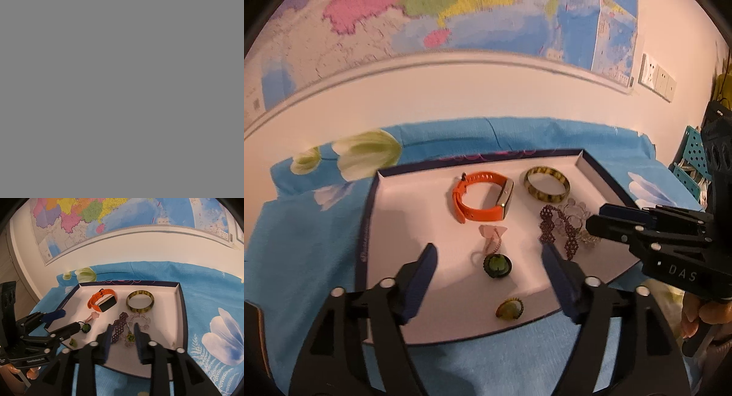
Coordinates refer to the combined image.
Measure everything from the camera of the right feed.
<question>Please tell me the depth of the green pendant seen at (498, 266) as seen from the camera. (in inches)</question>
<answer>5.9 in.</answer>
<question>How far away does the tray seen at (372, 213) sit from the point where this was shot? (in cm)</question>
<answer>16.3 cm.</answer>
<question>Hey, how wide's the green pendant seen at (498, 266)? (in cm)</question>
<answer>2.5 cm.</answer>
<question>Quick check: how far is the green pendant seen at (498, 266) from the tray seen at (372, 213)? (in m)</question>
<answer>0.133 m.</answer>
